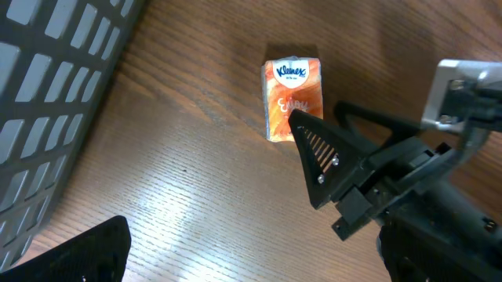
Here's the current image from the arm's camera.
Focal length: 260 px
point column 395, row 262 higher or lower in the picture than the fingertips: lower
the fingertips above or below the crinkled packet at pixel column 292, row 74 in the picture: below
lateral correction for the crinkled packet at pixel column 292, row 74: right
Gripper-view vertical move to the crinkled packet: up
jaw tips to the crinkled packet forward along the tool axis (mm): 164
